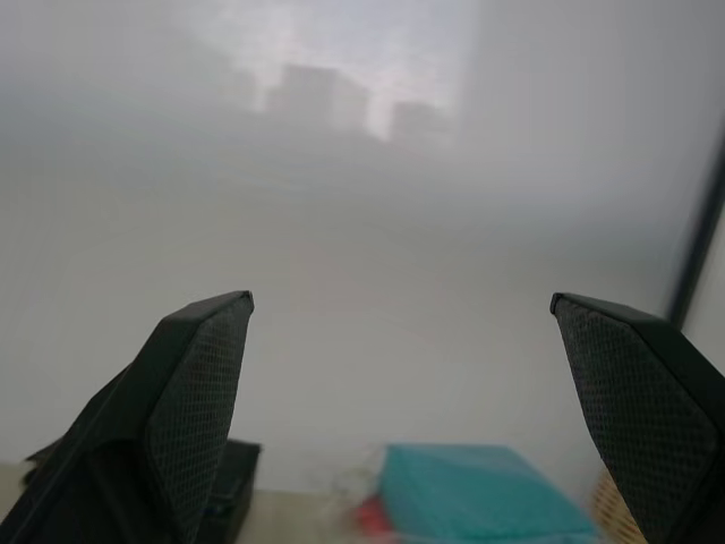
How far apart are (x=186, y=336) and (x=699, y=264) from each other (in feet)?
2.980

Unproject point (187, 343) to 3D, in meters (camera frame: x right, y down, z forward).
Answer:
(-0.028, 0.011, 0.070)

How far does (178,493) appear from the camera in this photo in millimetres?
65

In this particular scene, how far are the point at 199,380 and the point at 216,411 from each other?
10mm

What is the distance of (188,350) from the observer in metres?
0.069

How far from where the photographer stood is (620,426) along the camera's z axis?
7.7 cm

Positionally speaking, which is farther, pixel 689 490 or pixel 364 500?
pixel 364 500

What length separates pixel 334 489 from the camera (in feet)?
1.795

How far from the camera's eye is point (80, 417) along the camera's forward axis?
0.198ft

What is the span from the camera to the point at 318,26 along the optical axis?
0.542 m

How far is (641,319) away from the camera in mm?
77

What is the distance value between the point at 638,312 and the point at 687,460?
0.091ft

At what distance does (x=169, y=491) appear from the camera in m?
0.062

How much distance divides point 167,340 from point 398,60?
56.4 centimetres

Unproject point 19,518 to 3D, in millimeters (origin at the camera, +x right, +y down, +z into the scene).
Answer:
(-40, 29, 52)

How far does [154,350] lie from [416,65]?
1.878ft

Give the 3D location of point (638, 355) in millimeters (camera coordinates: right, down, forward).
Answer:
(45, 14, 73)

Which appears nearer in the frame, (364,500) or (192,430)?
(192,430)

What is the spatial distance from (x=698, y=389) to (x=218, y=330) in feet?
0.250

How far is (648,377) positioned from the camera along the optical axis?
2.76 inches
